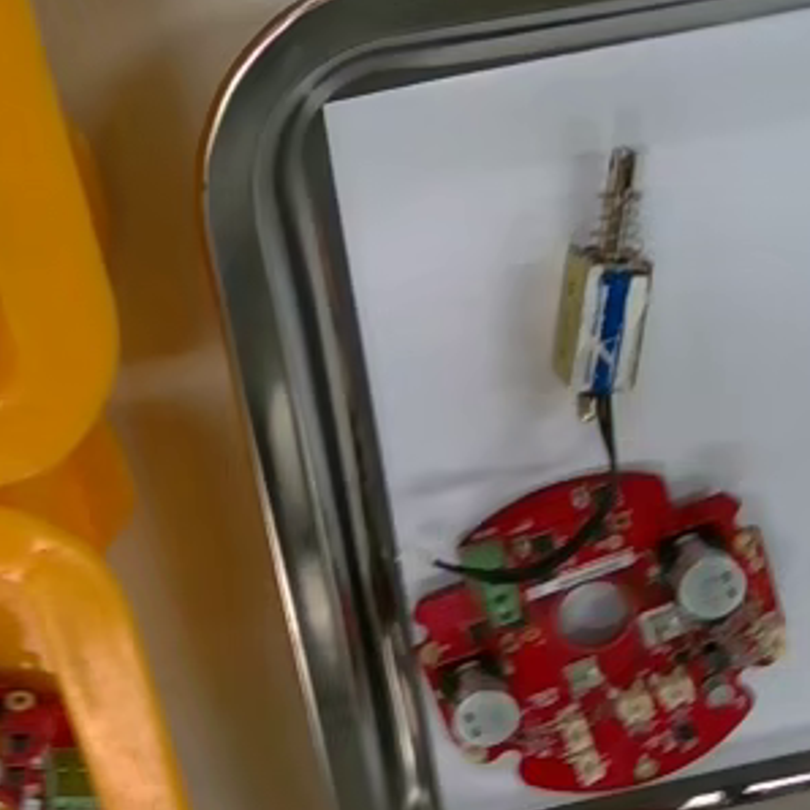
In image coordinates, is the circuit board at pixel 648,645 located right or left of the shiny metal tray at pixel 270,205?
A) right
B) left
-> A
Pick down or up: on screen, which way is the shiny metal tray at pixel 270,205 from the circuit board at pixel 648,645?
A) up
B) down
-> A
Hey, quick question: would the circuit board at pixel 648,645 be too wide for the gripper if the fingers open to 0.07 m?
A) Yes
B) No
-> A
